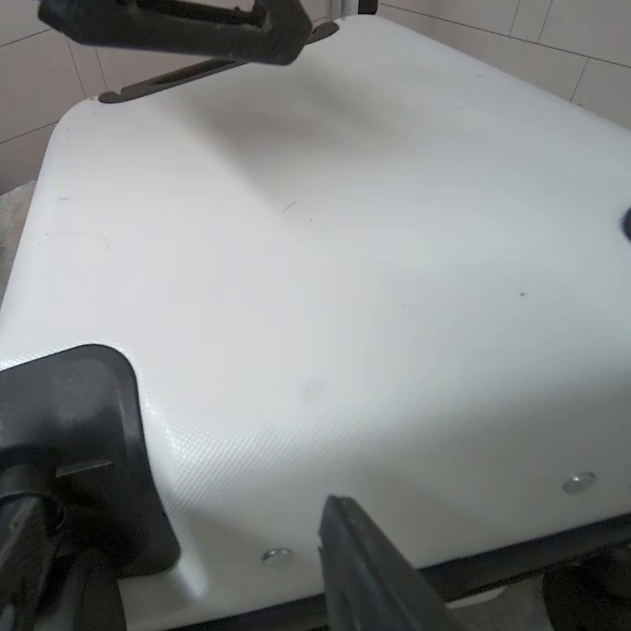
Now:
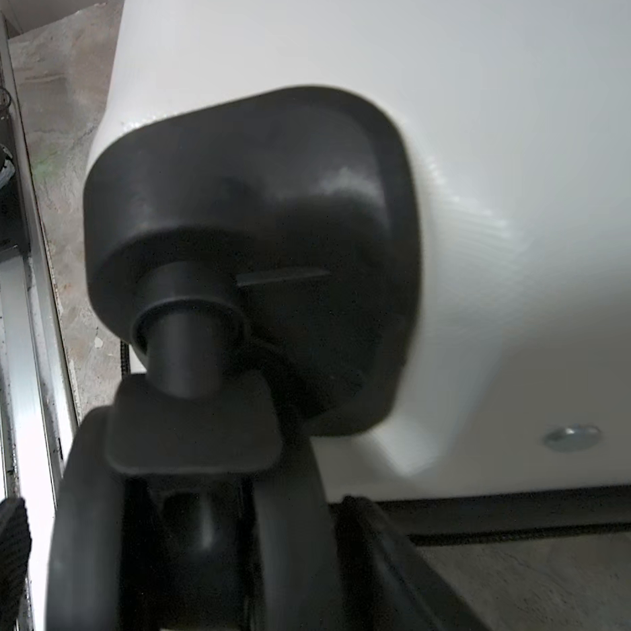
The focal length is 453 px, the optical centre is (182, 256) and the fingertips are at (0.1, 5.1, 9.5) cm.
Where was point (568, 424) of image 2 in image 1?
[269, 549]
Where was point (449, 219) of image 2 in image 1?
[155, 434]
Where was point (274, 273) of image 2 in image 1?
[80, 465]
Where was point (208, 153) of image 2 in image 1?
[33, 393]
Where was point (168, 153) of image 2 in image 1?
[10, 393]
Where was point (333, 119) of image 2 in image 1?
[102, 368]
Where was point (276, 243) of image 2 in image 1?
[73, 450]
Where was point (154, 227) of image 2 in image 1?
out of view
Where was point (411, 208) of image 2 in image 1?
[140, 427]
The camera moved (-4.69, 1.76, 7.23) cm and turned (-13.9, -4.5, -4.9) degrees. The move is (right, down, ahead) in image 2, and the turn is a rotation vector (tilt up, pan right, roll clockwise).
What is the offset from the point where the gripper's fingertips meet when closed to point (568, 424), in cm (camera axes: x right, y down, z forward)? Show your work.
Same point in image 1: (269, 549)
Lens distortion: small
Corrected for the turn = (269, 549) rotated by (13.9, 4.5, 4.9) degrees = (276, 422)
Disparity in x = 276 − 568 = -292 px
Pixels from centre = 276 − 182 = 94 px
Depth = (focal length × move right − pixels from centre × move ahead) / disparity = (453 × (-4.69) − 94 × 7.23) / (-292) = (-2124.57 − 679.62) / (-292) = -2804.19 / (-292) = 9.6 cm
Right of the camera ≈ 8.2 cm
Down from the camera ≈ 3.3 cm
From the fingertips = (right, down, depth) − fingertips = (8.2, 3.3, 9.6) − (0.1, 5.1, 9.5) = (8.1, -1.8, 0.1) cm
If I closed now, would that point be between the fingertips? no
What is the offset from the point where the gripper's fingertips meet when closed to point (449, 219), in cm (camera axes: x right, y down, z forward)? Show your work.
Same point in image 1: (155, 434)
Lens distortion: small
Corrected for the turn = (155, 434) rotated by (13.9, 4.5, 4.9) degrees = (182, 315)
Disparity in x = 182 − 449 = -267 px
Pixels from centre = 182 − 182 = 0 px
Depth = (focal length × move right − pixels from centre × move ahead) / disparity = (453 × (-4.69) − 0 × 7.23) / (-267) = (-2124.57 − 0) / (-267) = -2124.57 / (-267) = 8.0 cm
Right of the camera = (x − centre x) × depth / focal length = (449 − 182) × 8.0 / 453 = 4.7 cm
Down from the camera = (y − centre y) × depth / focal length = (219 − 256) × 8.0 / 453 = -0.7 cm
From the fingertips = (right, down, depth) − fingertips = (4.7, -0.7, 8.0) − (0.1, 5.1, 9.5) = (4.6, -5.8, -1.5) cm
If I closed now, would that point be between the fingertips? no
